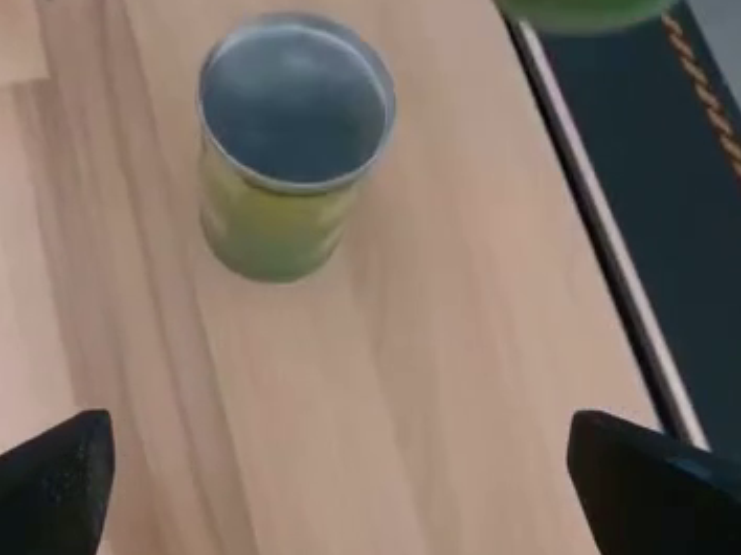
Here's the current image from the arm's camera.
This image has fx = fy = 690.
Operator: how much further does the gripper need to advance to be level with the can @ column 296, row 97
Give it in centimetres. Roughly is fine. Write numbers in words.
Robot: fifteen centimetres
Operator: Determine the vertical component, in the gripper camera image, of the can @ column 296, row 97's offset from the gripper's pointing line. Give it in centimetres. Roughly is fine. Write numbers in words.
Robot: four centimetres up
